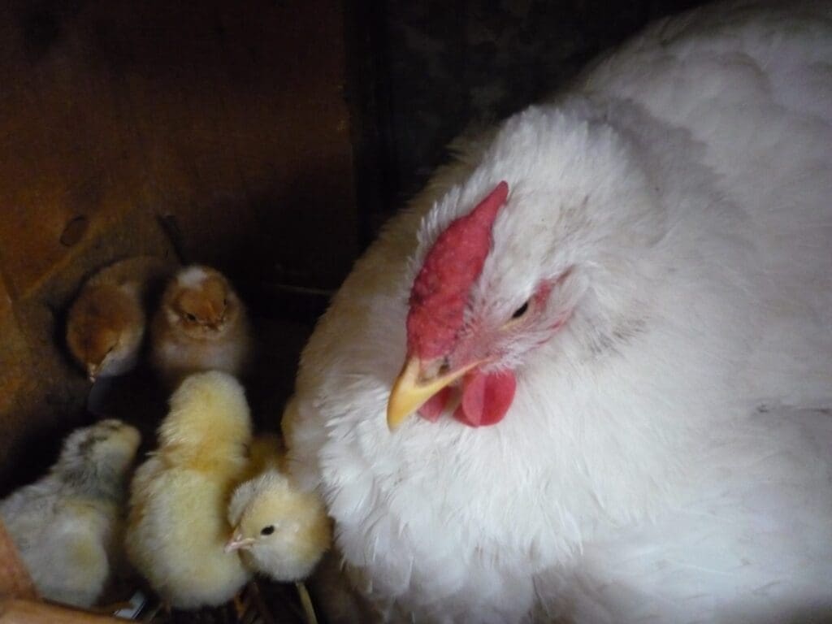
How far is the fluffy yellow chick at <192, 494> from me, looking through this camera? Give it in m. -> 0.399
